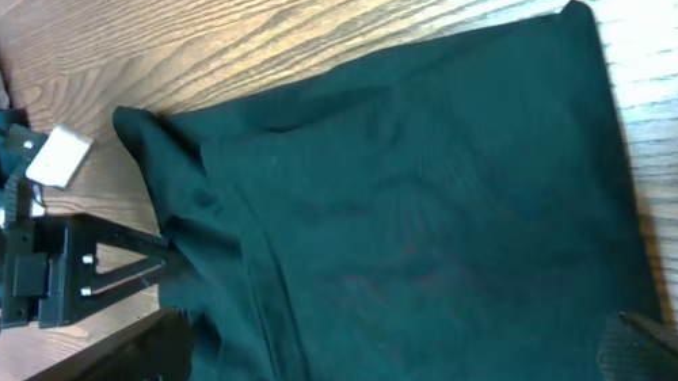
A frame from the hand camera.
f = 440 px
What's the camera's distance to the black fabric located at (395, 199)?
0.250 metres.
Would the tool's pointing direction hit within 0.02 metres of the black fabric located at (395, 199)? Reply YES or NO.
NO.
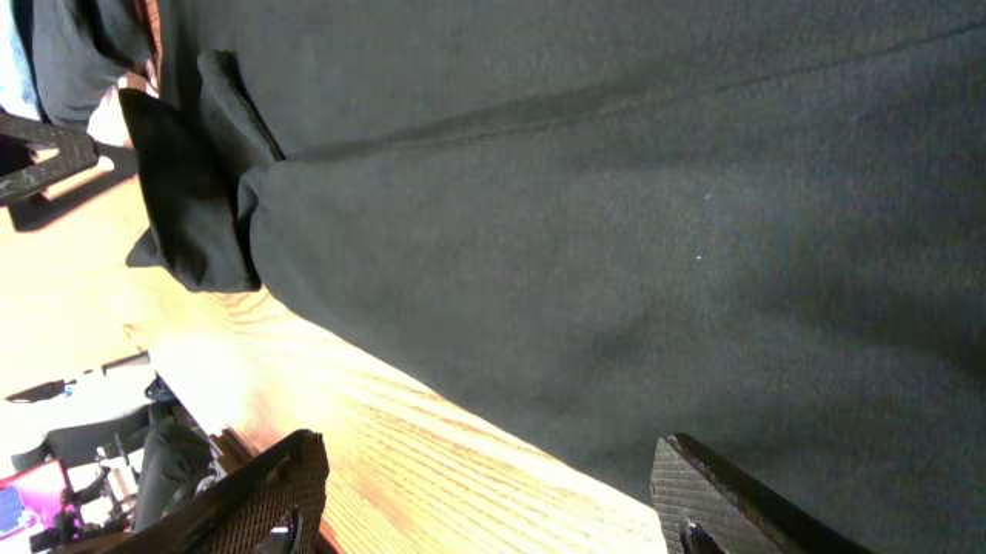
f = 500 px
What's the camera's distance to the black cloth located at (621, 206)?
0.147 metres.
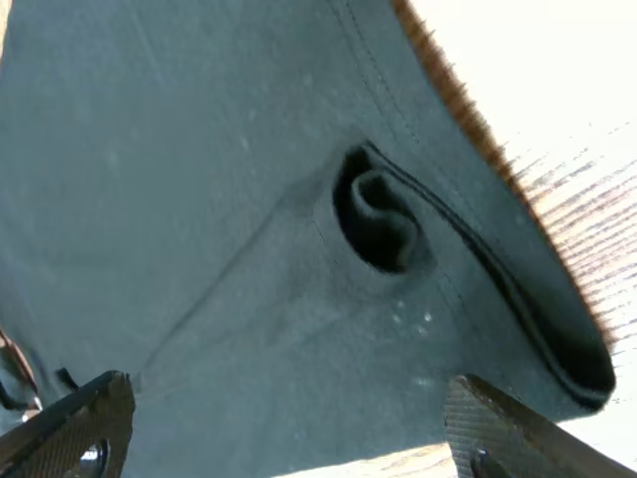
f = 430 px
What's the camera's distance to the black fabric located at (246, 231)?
0.211 metres.
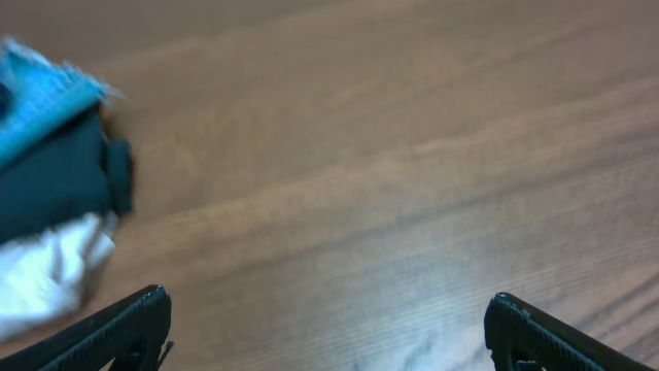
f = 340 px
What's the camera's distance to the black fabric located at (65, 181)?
0.267 metres.
